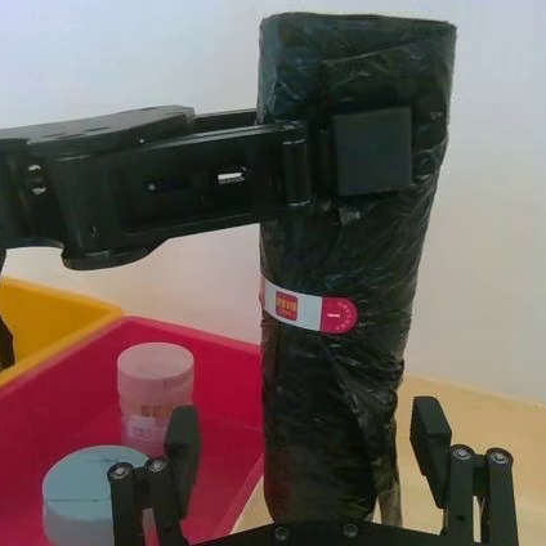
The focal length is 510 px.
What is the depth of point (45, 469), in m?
0.340
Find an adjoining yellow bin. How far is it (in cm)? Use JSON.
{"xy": [47, 318], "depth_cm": 44.4}
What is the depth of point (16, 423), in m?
0.313
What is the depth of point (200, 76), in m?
0.406
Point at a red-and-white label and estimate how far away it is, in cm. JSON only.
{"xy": [327, 314], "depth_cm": 12.9}
